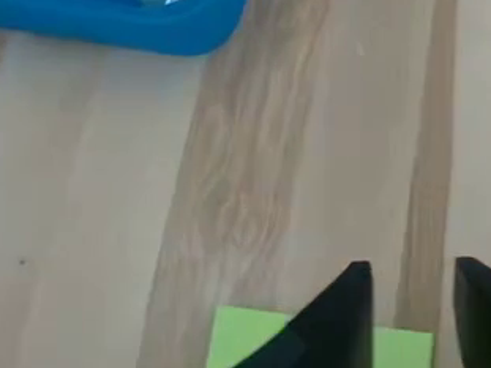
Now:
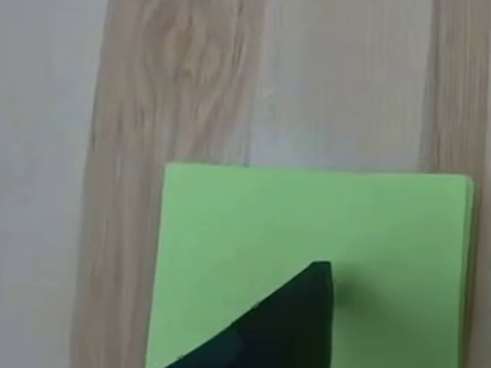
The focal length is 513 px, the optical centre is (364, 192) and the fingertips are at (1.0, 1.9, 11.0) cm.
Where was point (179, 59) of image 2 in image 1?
[227, 227]
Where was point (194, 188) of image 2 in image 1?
[236, 324]
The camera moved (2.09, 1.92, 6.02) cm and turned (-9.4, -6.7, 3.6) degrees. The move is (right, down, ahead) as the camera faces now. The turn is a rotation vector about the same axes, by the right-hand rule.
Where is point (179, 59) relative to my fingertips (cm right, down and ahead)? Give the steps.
Same point in image 1: (227, 227)
Lens distortion: small
Corrected for the turn = (227, 227) rotated by (9.4, 6.7, -3.6) degrees = (289, 149)
Parallax in x = 289 - 179 = 110 px
Pixels from centre = 289 - 364 = -75 px
Depth = (focal length * move right - pixels from centre * move ahead) / parallax = (513 * 2.09 - (-75) * 6.02) / 110 = (1072.17 - (-451.5)) / 110 = 1523.67 / 110 = 13.9 cm
Right of the camera = (x - centre x) * depth / focal length = (179 - 364) * 13.9 / 513 = -5.0 cm
Down from the camera = (y - centre y) * depth / focal length = (59 - 192) * 13.9 / 513 = -3.6 cm
Offset = (right, down, depth) - fingertips = (-5.0, -3.6, 13.9) - (1.0, 1.9, 11.0) = (-6.0, -5.5, 2.9) cm
Between the fingers? no
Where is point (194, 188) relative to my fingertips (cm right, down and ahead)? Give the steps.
Same point in image 1: (236, 324)
Lens distortion: small
Corrected for the turn = (236, 324) rotated by (9.4, 6.7, -3.6) degrees = (306, 241)
Parallax in x = 306 - 194 = 112 px
Pixels from centre = 306 - 364 = -58 px
Depth = (focal length * move right - pixels from centre * move ahead) / parallax = (513 * 2.09 - (-58) * 6.02) / 112 = (1072.17 - (-349.16)) / 112 = 1421.33 / 112 = 12.7 cm
Right of the camera = (x - centre x) * depth / focal length = (194 - 364) * 12.7 / 513 = -4.2 cm
Down from the camera = (y - centre y) * depth / focal length = (188 - 192) * 12.7 / 513 = -0.1 cm
Offset = (right, down, depth) - fingertips = (-4.2, -0.1, 12.7) - (1.0, 1.9, 11.0) = (-5.2, -2.0, 1.7) cm
Between the fingers? no
